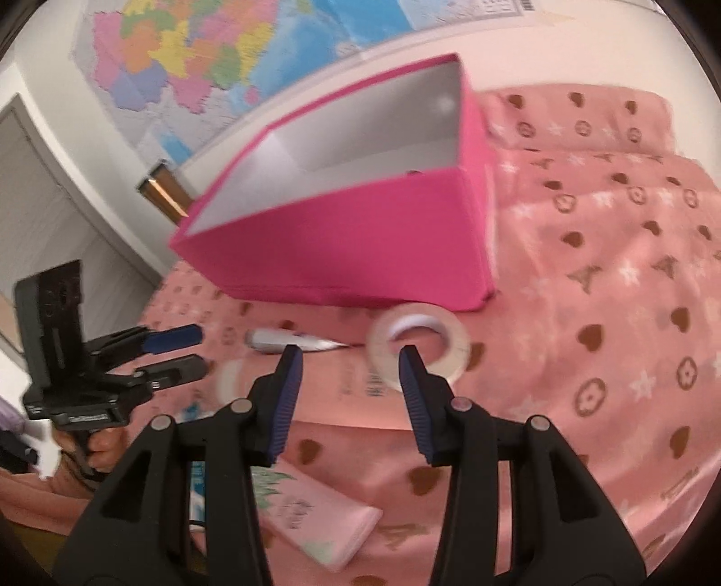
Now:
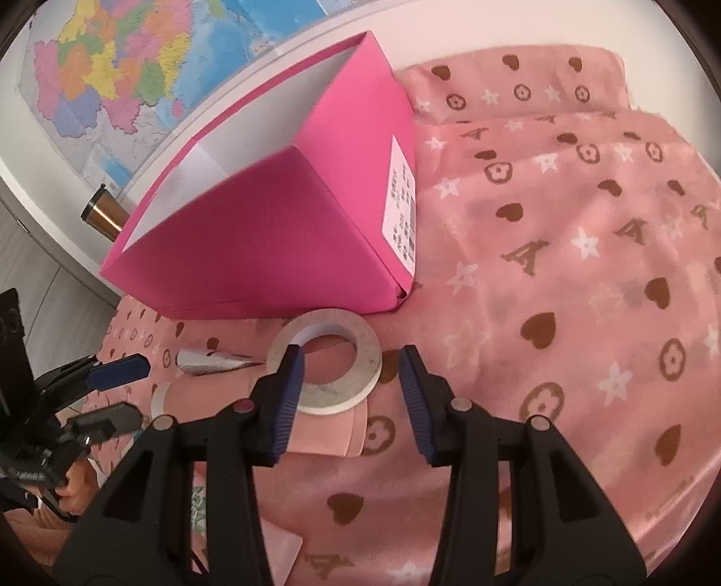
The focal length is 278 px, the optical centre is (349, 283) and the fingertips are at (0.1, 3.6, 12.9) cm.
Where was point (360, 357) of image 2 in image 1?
[453, 346]
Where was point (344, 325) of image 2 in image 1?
[438, 318]
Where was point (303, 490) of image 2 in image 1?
[385, 463]
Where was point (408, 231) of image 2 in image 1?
[494, 244]
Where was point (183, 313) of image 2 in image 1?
[252, 294]
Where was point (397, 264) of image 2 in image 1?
[489, 272]
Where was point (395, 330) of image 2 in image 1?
[479, 326]
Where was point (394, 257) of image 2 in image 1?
[488, 266]
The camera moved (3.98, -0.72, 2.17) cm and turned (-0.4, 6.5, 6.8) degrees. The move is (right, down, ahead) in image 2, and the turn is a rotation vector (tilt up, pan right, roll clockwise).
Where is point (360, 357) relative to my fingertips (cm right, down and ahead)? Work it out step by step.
Same point in image 1: (453, 346)
Lens distortion: too large to triangulate
Depth by eye: about 13.1 cm
Right of the camera = (x - centre x) * depth / focal length = (360 - 349) * 13.1 / 278 = 0.5 cm
Down from the camera = (y - centre y) * depth / focal length = (357 - 283) * 13.1 / 278 = 3.5 cm
Offset = (right, down, depth) - fingertips = (0.5, 3.5, 13.1) - (0.1, 3.6, 12.9) = (0.4, -0.1, 0.2) cm
Is that point where the fingertips would close? yes
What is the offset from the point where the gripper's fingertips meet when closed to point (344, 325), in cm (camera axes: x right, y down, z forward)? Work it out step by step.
Same point in image 1: (438, 318)
Lens distortion: small
Without the rotation = (438, 318) rotated by (0.4, -6.5, -6.8) degrees = (408, 306)
Shift in x = 408 - 344 = 64 px
Pixels from centre = 408 - 349 = 59 px
Depth = (focal length * move right - pixels from centre * move ahead) / shift = (278 * 3.98 - 59 * 2.17) / 64 = (1106.44 - 128.03) / 64 = 978.41 / 64 = 15.3 cm
Right of the camera = (x - centre x) * depth / focal length = (344 - 349) * 15.3 / 278 = -0.3 cm
Down from the camera = (y - centre y) * depth / focal length = (325 - 283) * 15.3 / 278 = 2.3 cm
Offset = (right, down, depth) - fingertips = (-0.3, 2.3, 15.3) - (0.1, 3.6, 12.9) = (-0.4, -1.3, 2.4) cm
Is that point where the fingertips would close? no
